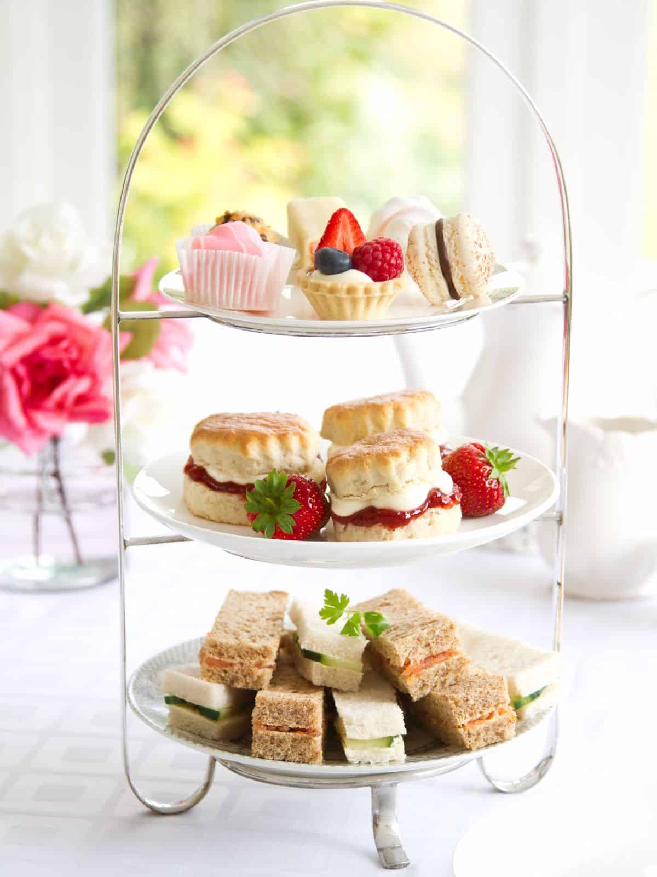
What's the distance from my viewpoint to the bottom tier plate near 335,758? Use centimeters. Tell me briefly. About 81.1 cm.
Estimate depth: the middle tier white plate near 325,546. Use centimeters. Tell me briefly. It's roughly 76.0 cm from the lens.
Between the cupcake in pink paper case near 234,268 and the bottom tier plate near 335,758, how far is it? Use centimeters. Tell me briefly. Approximately 23.4 cm.
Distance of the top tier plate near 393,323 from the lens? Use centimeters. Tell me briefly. It's roughly 73.8 cm from the lens.
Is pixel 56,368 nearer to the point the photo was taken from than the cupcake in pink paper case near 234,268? no
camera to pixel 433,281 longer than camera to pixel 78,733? no
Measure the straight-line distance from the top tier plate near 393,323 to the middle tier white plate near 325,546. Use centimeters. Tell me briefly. About 10.3 cm, straight-line.
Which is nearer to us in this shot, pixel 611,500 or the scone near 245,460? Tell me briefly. The scone near 245,460 sits closer.
